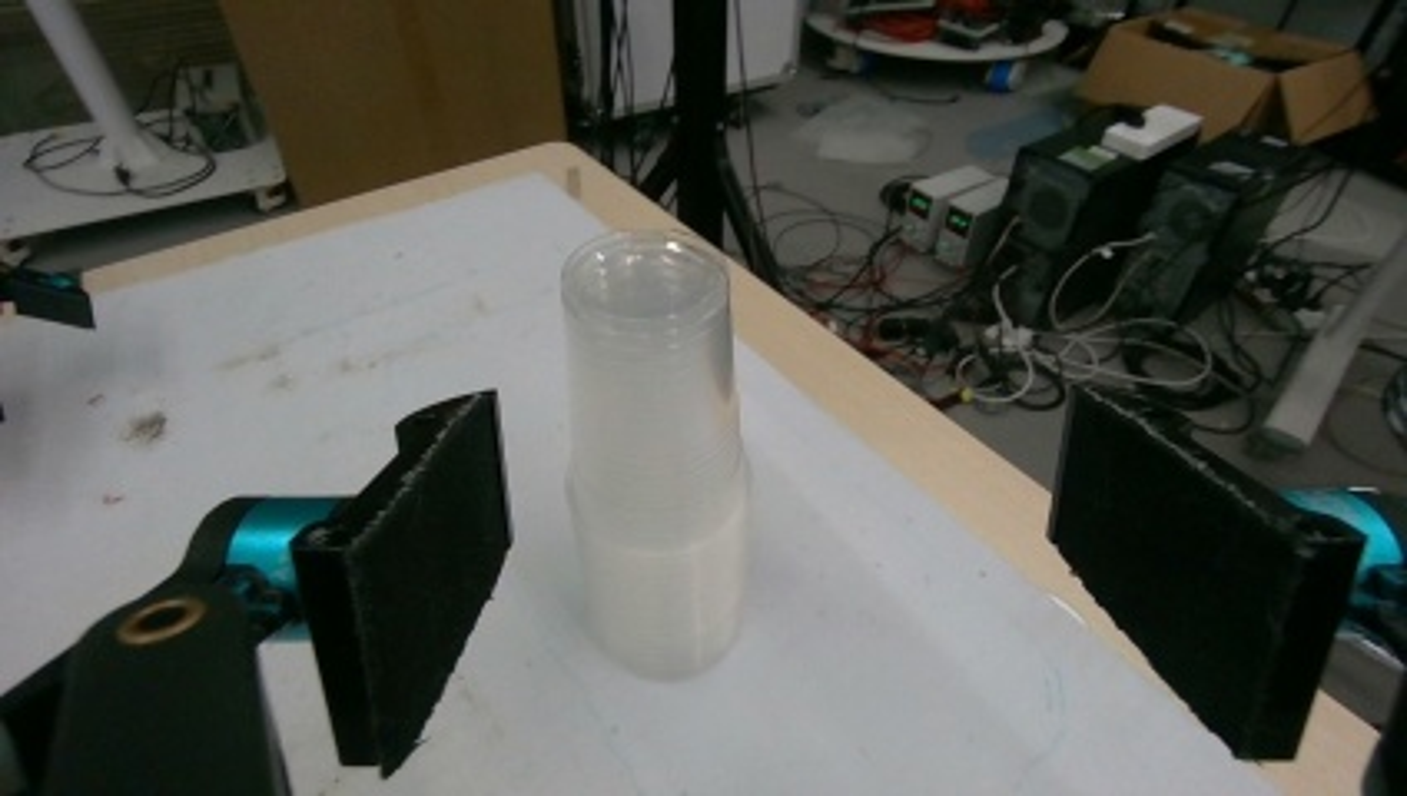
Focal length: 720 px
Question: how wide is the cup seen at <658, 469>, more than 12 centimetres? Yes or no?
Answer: no

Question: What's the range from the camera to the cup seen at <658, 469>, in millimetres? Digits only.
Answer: 226

